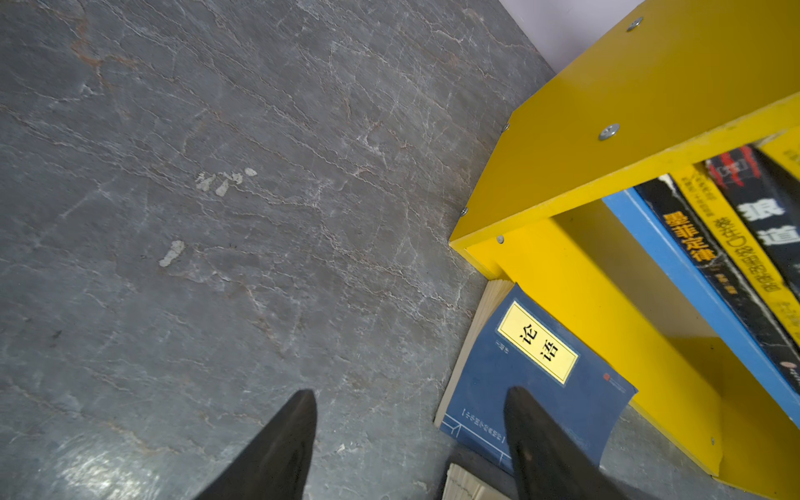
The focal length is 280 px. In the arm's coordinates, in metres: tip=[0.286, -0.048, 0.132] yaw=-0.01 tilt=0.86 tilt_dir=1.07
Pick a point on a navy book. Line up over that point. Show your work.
Navy book: pixel (537, 381)
Spot straight below the gripper: (322, 366)
Offset right in the image ≈ 0.192 m
Offset up in the image ≈ -0.021 m
Image right, in the arm's axes = (cos(yaw), sin(yaw)) = (cos(-0.01), sin(-0.01)) = (1.000, -0.010)
Image up, in the arm's axes = (-sin(yaw), cos(yaw)) = (0.010, 1.000)
Move = offset right × image right + offset up × image up = 0.192 × (1.000, -0.010) + (-0.021) × (0.010, 1.000) = (0.192, -0.023) m
New position = tip + move = (0.286, -0.048) + (0.192, -0.023) = (0.478, -0.071) m
Distance to move = √(0.192² + (-0.023)²) = 0.193 m
Lined up before moving (within 0.02 m)? 0.193 ≥ 0.02, so no
